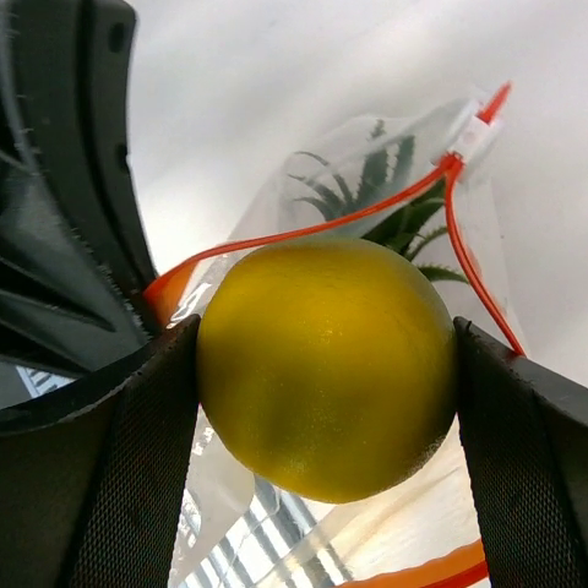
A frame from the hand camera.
To grasp the yellow-green round fruit at column 327, row 358, the gripper must open about 7.4 cm.
